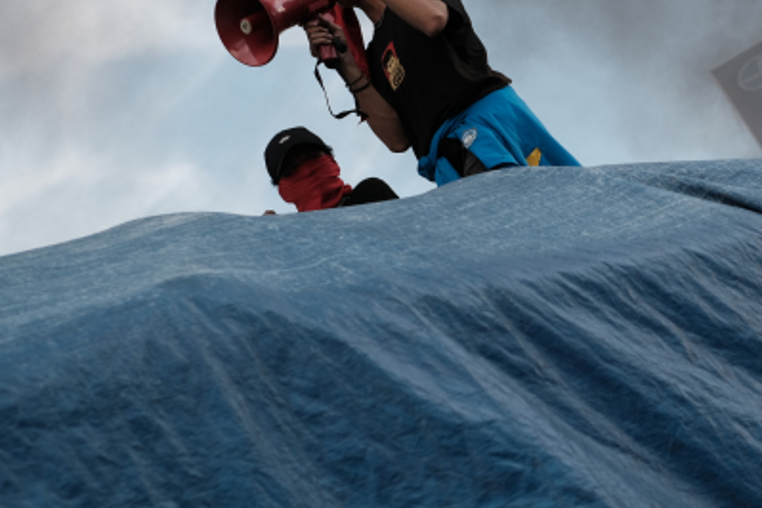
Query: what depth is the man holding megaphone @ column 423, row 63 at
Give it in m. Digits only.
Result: 4.12
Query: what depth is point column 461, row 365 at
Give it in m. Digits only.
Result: 2.62
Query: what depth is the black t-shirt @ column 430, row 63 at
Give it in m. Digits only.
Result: 4.10
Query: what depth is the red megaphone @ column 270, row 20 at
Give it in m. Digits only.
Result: 4.40
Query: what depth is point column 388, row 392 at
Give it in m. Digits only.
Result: 2.55
